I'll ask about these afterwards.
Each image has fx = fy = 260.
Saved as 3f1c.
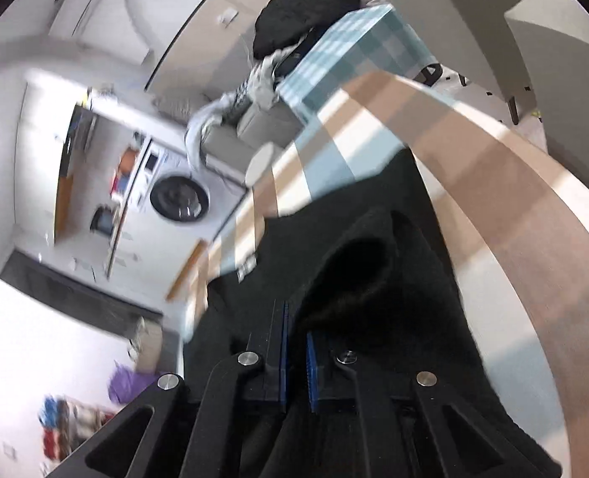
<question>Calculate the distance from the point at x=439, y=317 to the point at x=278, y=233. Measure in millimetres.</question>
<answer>approx. 243 millimeters</answer>
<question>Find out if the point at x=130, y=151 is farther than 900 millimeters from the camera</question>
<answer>yes</answer>
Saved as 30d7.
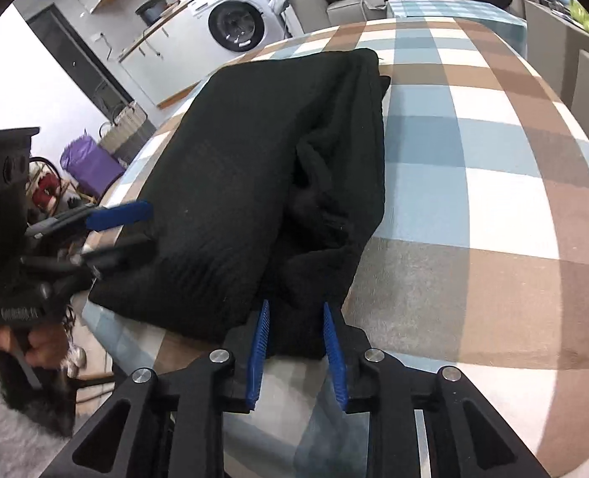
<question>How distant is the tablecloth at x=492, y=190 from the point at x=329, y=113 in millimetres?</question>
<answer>approx. 140 millimeters</answer>
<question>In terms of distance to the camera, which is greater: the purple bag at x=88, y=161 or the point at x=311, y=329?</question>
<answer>the purple bag at x=88, y=161</answer>
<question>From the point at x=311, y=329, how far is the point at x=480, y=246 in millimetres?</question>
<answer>approx. 113 millimeters</answer>
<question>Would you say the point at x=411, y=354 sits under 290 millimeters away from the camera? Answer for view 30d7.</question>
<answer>yes</answer>
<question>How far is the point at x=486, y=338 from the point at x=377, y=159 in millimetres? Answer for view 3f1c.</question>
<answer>approx. 214 millimeters</answer>
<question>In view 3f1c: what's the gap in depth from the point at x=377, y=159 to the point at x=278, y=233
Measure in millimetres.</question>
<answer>approx. 77 millimeters</answer>
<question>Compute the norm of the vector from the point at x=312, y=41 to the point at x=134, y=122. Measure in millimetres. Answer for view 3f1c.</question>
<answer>approx. 1408 millimeters</answer>
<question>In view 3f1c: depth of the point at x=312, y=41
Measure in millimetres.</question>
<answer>approx. 1124 millimeters</answer>
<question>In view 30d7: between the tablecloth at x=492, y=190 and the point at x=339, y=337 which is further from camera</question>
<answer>the tablecloth at x=492, y=190</answer>
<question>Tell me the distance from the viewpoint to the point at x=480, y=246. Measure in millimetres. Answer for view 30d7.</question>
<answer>approx. 125 millimeters</answer>
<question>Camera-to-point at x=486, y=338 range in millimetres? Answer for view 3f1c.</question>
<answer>approx. 118 millimeters</answer>
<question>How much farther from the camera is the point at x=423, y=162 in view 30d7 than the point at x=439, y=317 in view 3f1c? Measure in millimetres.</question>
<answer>33 millimeters</answer>
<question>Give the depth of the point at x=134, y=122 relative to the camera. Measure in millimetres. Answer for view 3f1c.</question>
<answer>approx. 1547 millimeters</answer>
